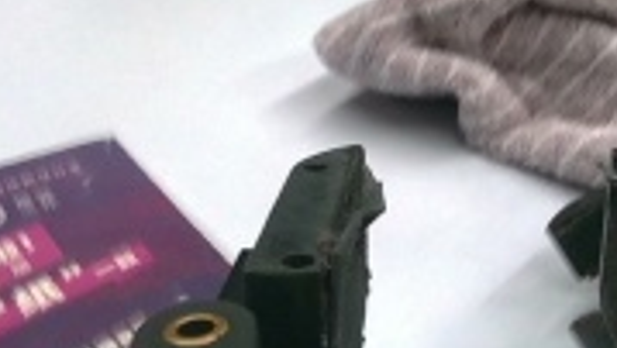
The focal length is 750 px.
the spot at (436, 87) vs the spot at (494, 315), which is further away the spot at (436, 87)
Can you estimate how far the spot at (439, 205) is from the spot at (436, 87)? 49 mm
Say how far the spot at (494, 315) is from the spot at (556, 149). 87 mm
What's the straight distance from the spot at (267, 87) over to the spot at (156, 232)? 126 mm
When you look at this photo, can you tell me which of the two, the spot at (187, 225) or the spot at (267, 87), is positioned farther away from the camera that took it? the spot at (267, 87)
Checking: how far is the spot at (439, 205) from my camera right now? 279 mm
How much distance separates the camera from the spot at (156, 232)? 253 mm
